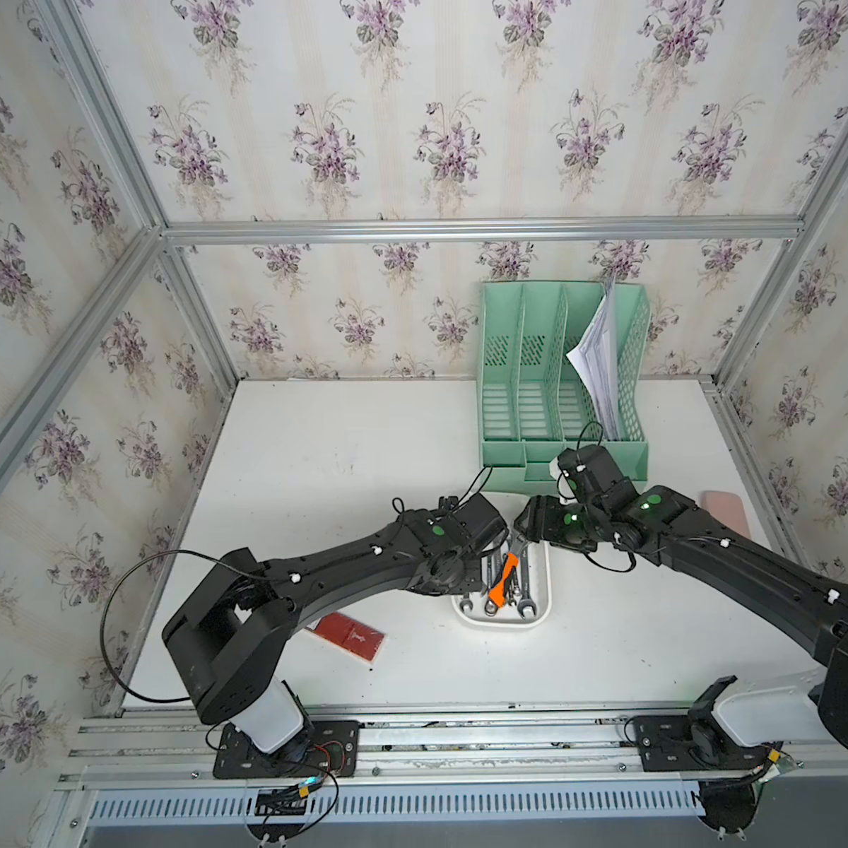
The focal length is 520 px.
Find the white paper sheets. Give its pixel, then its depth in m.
(593, 352), 0.909 m
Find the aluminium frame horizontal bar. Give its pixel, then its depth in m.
(256, 225), 0.974 m
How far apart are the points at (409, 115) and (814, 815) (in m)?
1.193
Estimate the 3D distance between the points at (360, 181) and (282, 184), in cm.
13.9
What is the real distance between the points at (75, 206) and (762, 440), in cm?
134.9
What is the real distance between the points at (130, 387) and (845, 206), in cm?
129.8
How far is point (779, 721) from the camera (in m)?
0.550
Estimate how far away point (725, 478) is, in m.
1.076
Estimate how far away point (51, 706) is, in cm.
72.2
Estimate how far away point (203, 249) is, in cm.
101.0
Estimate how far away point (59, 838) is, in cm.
68.9
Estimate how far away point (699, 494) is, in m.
1.034
